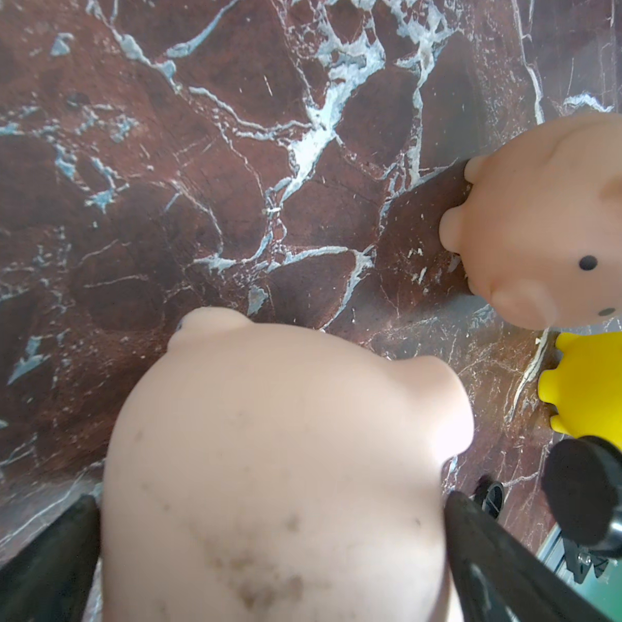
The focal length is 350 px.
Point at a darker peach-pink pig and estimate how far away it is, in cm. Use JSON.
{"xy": [570, 226], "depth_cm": 17.0}
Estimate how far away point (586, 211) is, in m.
0.166
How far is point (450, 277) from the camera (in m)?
0.247
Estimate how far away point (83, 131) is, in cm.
12.7
